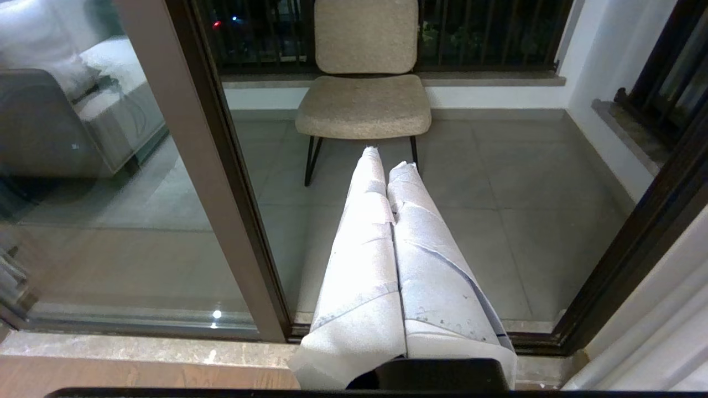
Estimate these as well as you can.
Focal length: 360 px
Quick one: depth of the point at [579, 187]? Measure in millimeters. 1683 mm
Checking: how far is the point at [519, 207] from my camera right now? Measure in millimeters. 1622 mm
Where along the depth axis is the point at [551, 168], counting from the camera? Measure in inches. 70.0 in
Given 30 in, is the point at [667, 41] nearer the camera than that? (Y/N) N
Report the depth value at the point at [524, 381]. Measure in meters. 1.066 m
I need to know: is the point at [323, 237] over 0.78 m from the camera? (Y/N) Y
